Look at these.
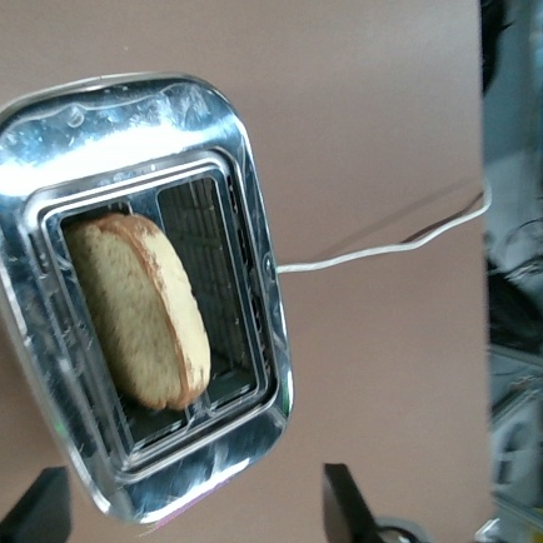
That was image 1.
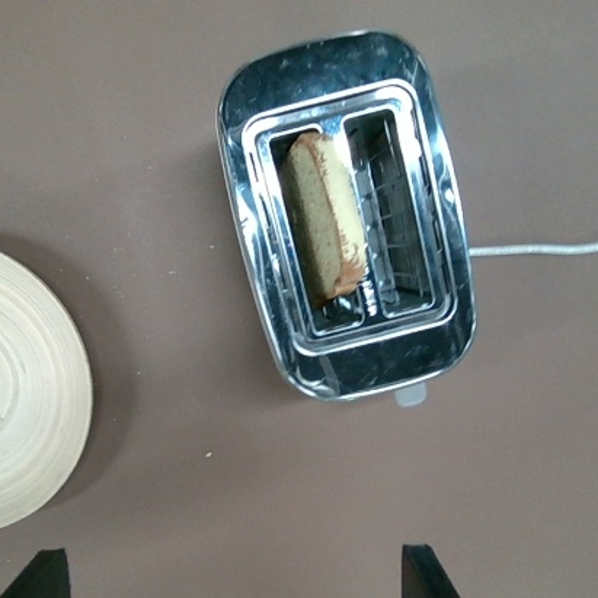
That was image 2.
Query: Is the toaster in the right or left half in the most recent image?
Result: Right
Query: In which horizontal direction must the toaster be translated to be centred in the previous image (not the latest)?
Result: Right
